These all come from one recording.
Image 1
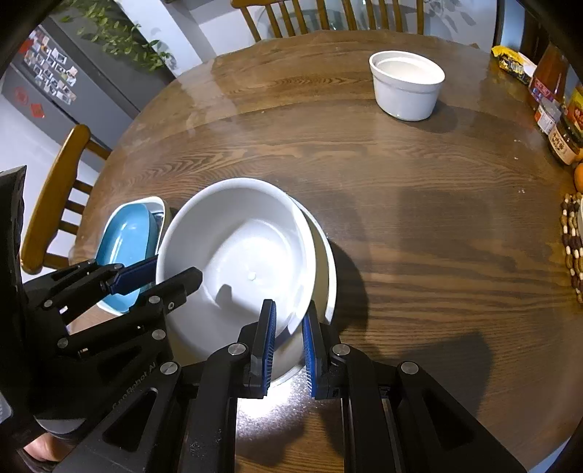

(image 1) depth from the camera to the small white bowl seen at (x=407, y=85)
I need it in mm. 148 millimeters
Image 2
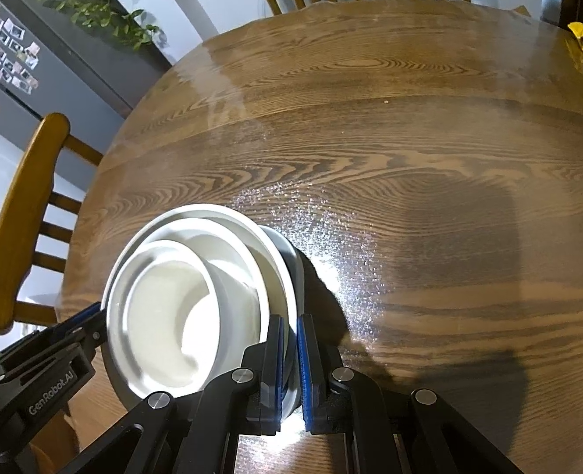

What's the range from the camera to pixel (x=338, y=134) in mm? 232 millimeters
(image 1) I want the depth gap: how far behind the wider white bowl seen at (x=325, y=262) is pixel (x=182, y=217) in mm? 27 millimeters
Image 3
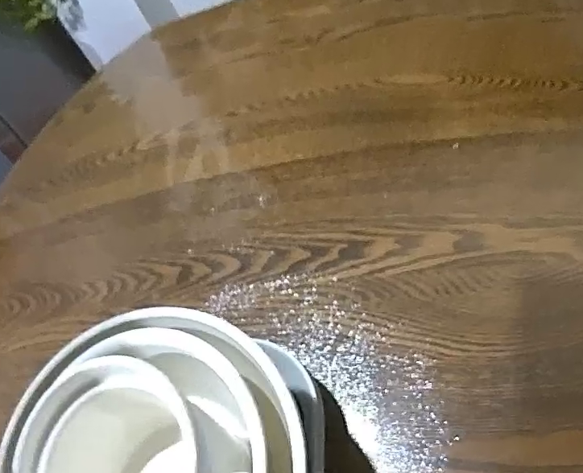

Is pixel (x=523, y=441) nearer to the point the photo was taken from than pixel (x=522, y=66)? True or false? True
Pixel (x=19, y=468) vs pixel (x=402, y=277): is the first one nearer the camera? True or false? True
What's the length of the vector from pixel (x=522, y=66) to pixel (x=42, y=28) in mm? 1275 millimeters
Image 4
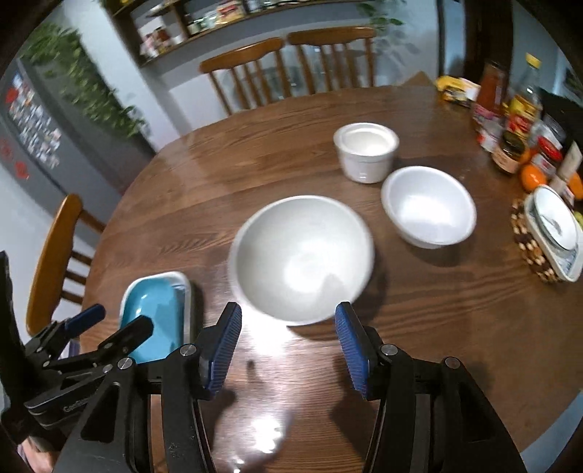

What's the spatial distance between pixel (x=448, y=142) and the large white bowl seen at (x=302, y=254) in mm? 360 millimeters
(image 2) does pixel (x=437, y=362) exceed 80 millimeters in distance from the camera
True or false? True
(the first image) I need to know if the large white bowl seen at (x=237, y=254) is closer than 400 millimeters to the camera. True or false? True
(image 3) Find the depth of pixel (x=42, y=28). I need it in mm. 1173 millimeters
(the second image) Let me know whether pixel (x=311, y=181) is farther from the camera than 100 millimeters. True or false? True
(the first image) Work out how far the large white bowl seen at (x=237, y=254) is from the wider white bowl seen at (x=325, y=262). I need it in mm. 79 millimeters
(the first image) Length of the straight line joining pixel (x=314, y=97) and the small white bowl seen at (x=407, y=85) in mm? 134 millimeters
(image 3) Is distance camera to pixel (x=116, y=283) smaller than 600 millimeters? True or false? True
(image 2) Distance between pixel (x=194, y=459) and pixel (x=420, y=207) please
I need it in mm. 198 millimeters
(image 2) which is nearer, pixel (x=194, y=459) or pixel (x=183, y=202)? Pixel (x=194, y=459)
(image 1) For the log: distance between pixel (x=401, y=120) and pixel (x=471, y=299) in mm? 200 millimeters
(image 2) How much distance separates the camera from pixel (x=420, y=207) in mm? 184 millimeters
